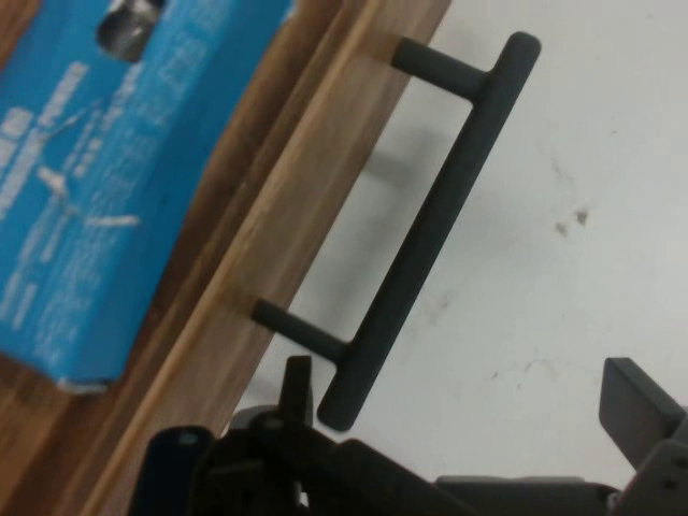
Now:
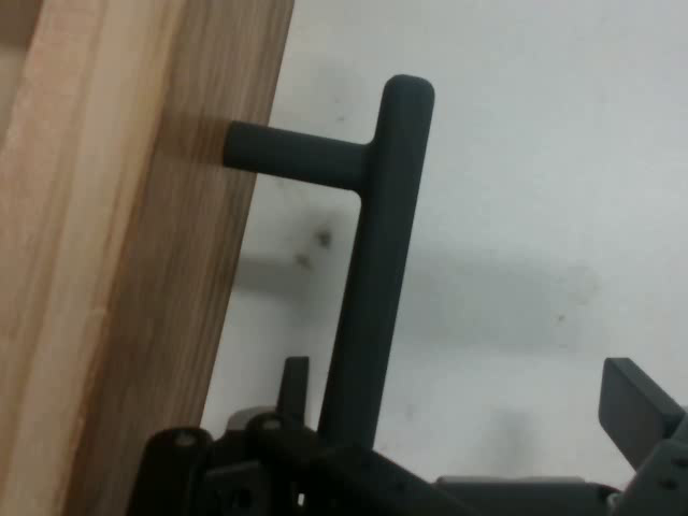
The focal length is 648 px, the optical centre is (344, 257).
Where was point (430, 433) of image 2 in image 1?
hidden
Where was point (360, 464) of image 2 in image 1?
on the gripper
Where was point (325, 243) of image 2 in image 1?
[580, 220]
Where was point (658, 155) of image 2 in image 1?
out of view
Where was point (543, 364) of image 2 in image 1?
out of view
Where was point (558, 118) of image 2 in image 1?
out of view
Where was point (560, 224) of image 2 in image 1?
out of view
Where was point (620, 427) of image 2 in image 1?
on the gripper
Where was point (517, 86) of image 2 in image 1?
out of view
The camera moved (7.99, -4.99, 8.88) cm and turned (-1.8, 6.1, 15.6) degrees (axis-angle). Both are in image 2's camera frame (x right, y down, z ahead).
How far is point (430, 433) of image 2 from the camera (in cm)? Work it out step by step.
In image 1: hidden, so can't triangulate
Depth ~ 23.6 cm
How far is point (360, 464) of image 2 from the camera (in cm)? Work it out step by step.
In image 1: it moves with the camera, so can't triangulate
Depth ~ 10.7 cm
